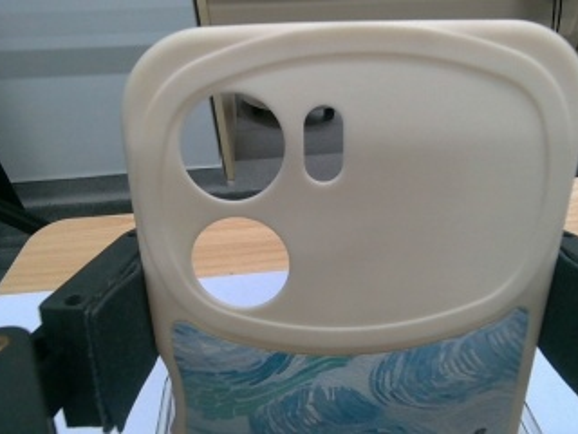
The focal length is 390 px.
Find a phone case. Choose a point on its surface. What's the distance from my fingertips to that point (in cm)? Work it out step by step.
Where the fingertips would meet: at (336, 239), depth ≈ 11.2 cm
Phone case: at (360, 225), depth ≈ 7.4 cm
Ahead = object depth - fingertip depth = 7.4 - 11.2 = -3.8 cm
Right of the fingertips ≈ 0.1 cm
Down from the fingertips ≈ -0.5 cm
Total distance = sqrt(ahead^2 + right^2 + down^2) = sqrt((-3.8)^2 + 0.1^2 + (-0.5)^2) = 3.8 cm
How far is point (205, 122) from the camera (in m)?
1.272
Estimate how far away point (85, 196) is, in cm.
135.6
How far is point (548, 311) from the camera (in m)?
0.085
